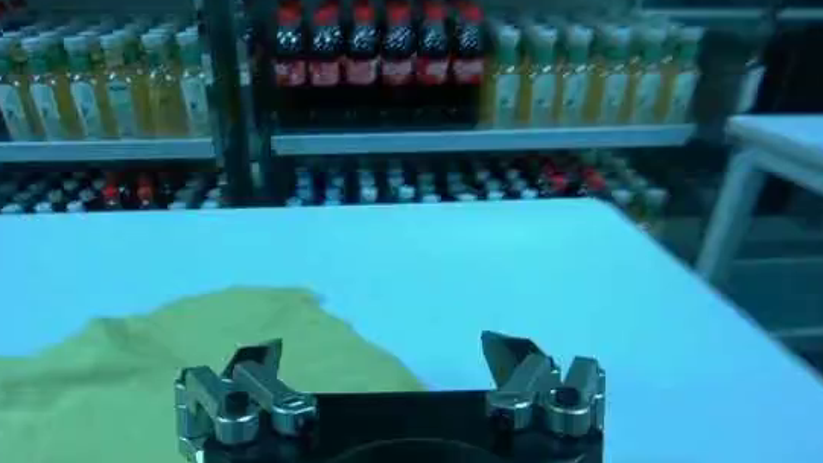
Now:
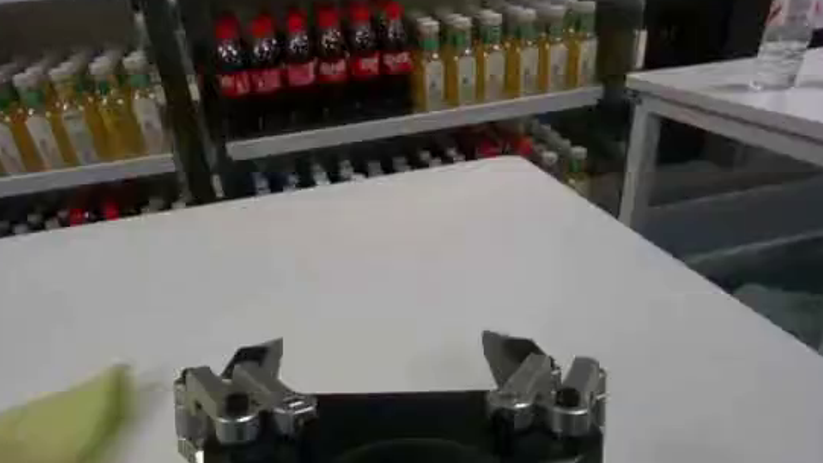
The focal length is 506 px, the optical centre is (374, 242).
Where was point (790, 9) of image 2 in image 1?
out of view
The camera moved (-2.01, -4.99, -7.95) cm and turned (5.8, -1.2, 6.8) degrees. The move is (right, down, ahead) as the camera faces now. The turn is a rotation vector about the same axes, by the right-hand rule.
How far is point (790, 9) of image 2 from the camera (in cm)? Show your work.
Match in image 1: out of view, so can't triangulate
Depth by eye ≈ 80.7 cm
